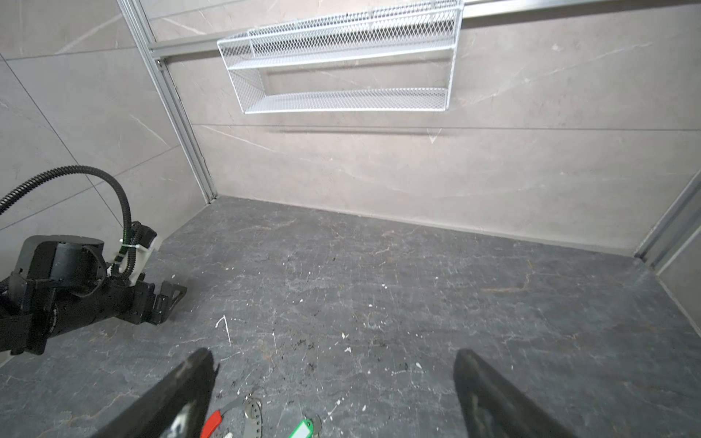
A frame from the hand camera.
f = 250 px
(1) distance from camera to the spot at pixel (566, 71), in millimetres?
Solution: 415 millimetres.
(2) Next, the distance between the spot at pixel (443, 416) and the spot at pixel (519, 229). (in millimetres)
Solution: 445 millimetres.
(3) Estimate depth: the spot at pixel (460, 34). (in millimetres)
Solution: 438 millimetres.
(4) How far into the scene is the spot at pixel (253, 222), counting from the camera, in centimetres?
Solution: 72.9 centimetres.
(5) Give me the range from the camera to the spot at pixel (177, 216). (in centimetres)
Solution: 83.0 centimetres.
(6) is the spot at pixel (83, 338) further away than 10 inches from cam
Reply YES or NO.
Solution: YES.
